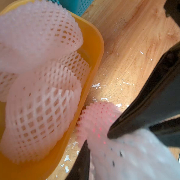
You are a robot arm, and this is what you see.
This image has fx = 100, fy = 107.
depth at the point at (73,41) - 149 mm
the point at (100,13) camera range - 246 mm
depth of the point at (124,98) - 201 mm
